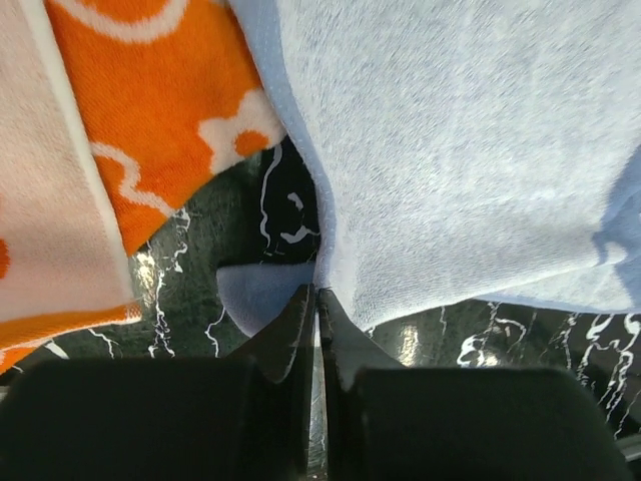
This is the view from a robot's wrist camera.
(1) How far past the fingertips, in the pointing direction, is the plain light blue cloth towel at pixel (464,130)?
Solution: 4.2in
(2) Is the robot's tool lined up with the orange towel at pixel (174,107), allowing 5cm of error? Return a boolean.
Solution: false
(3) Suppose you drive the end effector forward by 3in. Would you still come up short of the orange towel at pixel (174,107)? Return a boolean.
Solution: false
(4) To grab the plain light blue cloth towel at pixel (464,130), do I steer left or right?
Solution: right
